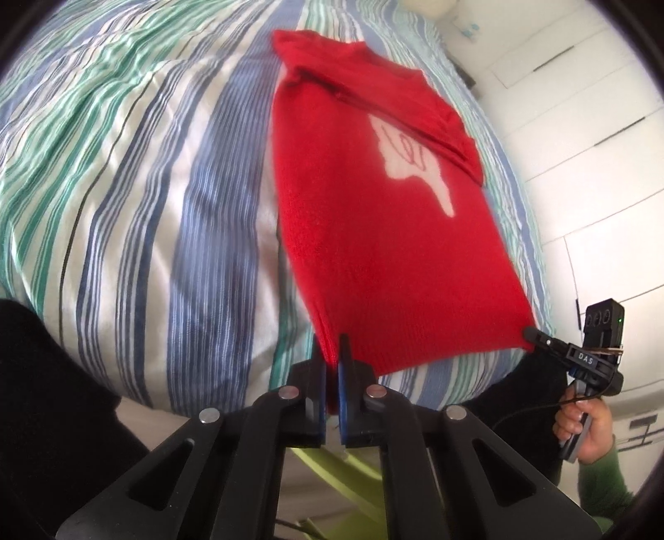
The Euclidean distance from point [323, 80] to the small red knit sweater at [374, 233] measures twenty-one centimetres.
Measured from the camera, the small red knit sweater at [374, 233] is twenty centimetres away.
In this image, the depth of point [135, 378] is roughly eleven centimetres.
The z-distance from the camera to point [388, 364] is sixteen centimetres.
Point [506, 339] has a depth from the camera of twenty-two centimetres.
